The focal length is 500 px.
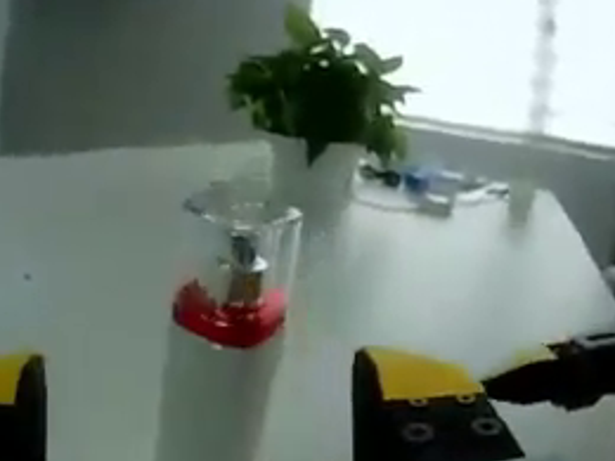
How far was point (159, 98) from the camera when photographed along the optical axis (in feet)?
8.816

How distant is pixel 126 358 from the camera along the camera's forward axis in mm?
346

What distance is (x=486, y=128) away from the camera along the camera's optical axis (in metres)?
2.211

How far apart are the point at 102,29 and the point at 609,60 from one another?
2.865 metres

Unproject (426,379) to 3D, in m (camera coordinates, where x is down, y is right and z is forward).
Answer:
(0.032, 0.027, 0.104)

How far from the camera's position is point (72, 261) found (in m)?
0.494

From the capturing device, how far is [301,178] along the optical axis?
89.1 centimetres

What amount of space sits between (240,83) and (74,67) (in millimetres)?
2432

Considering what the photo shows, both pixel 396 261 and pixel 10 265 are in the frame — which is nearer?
pixel 10 265

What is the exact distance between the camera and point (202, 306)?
181 mm

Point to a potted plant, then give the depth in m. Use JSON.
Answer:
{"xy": [322, 88], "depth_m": 0.862}

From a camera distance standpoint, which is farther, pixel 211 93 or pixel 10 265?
pixel 211 93

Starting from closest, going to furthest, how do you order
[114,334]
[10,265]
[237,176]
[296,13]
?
1. [114,334]
2. [10,265]
3. [296,13]
4. [237,176]

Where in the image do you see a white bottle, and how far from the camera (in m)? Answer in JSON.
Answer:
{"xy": [216, 391], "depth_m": 0.183}

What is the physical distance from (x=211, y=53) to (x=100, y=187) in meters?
1.916

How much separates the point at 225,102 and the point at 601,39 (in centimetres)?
195.8

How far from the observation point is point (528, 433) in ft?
1.057

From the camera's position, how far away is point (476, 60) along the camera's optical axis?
7.137 feet

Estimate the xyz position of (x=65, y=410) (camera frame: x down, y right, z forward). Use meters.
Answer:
(0.117, -0.139, 0.269)
